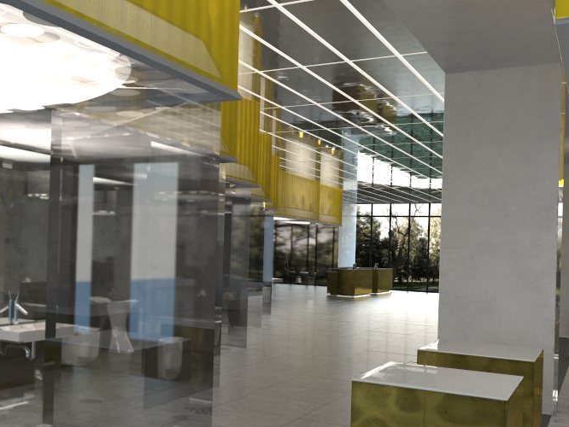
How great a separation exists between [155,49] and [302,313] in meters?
23.6

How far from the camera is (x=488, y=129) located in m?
13.0

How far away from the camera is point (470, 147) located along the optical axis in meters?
13.1

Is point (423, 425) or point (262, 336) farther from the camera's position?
point (262, 336)

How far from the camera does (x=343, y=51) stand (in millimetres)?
13725

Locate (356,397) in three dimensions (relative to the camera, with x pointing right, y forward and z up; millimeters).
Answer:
(644, 7286, -1746)

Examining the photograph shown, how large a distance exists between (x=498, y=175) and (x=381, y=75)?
3719mm

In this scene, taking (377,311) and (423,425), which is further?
(377,311)

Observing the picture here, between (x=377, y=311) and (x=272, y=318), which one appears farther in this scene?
(x=377, y=311)

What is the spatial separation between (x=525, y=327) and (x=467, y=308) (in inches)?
33.0

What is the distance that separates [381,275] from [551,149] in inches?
1414

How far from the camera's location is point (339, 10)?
37.5 feet

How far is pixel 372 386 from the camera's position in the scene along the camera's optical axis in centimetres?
725

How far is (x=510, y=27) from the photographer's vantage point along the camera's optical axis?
10783 millimetres

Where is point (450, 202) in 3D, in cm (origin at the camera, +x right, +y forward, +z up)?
(259, 1315, 16)

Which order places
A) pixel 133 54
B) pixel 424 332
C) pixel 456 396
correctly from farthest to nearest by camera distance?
pixel 424 332
pixel 456 396
pixel 133 54

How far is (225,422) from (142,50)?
590 cm

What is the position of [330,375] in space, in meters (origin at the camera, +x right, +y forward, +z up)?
(0.82, 14.65, -3.11)

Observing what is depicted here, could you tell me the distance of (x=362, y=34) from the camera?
12718 mm

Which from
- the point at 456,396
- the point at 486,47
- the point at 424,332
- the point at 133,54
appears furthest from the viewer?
the point at 424,332

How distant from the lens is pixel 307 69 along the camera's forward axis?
49.8 ft

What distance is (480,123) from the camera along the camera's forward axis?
13.1 m

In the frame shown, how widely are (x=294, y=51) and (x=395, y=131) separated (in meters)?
9.60
